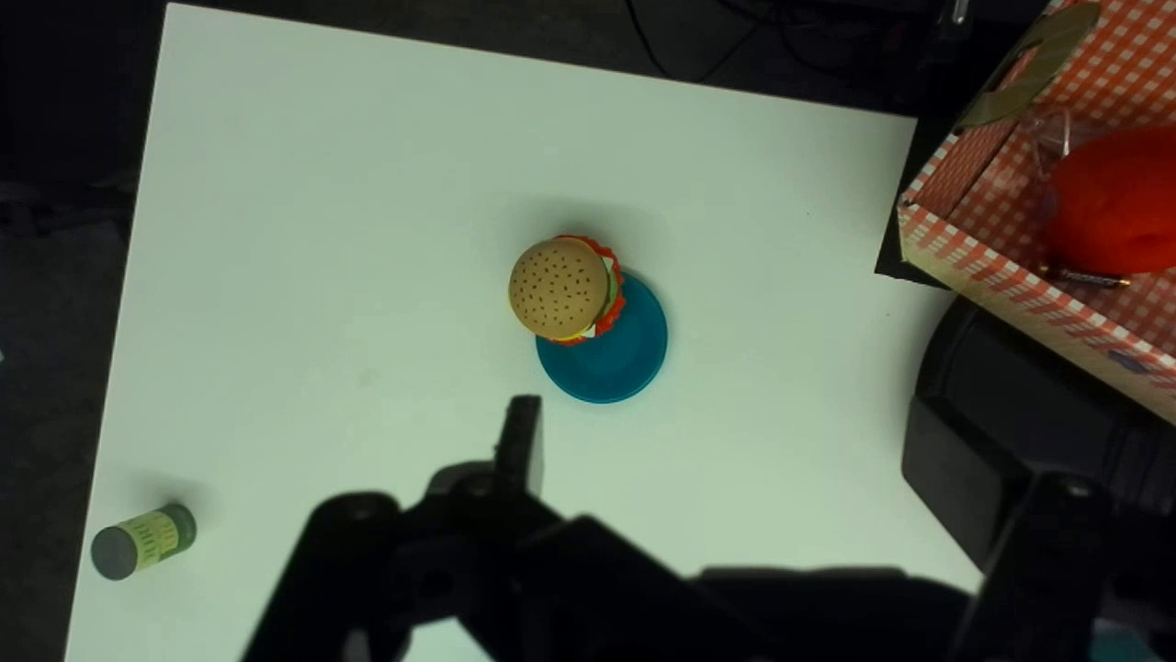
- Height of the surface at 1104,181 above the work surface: 3.6 in
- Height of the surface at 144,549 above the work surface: 2.0 in
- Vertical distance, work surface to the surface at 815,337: 0.0 in
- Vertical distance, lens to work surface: 19.4 in
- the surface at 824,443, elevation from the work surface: 0.0 in
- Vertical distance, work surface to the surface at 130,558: 2.3 in
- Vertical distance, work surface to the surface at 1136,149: 3.7 in
